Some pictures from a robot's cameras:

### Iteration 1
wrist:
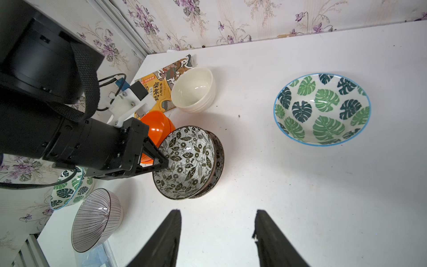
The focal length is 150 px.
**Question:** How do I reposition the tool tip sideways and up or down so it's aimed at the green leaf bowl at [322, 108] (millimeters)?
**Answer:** right: 191 and up: 4


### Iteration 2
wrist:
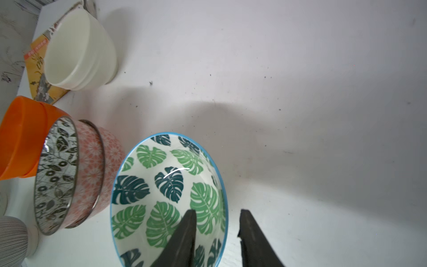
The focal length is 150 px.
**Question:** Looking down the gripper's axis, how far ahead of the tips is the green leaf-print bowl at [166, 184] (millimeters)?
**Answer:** 66

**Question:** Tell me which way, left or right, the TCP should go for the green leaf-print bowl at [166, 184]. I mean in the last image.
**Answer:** left


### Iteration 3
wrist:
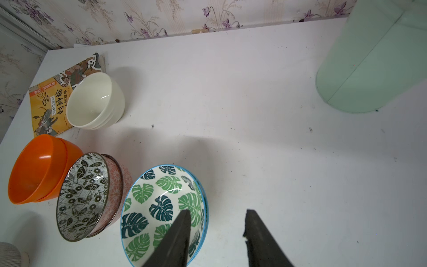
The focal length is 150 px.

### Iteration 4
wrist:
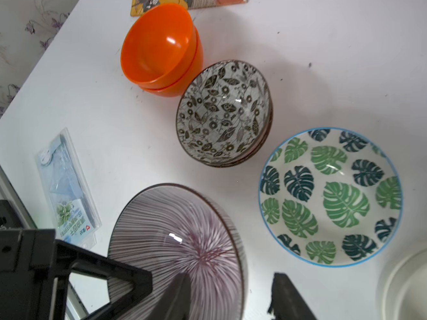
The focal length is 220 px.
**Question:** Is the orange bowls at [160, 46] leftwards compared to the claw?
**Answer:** yes

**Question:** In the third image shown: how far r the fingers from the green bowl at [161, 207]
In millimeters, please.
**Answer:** 176

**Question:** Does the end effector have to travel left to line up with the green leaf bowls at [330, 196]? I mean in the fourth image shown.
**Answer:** no

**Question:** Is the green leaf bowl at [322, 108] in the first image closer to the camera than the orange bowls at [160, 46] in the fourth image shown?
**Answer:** yes

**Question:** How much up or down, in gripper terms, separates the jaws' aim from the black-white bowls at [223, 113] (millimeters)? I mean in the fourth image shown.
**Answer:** up: 11

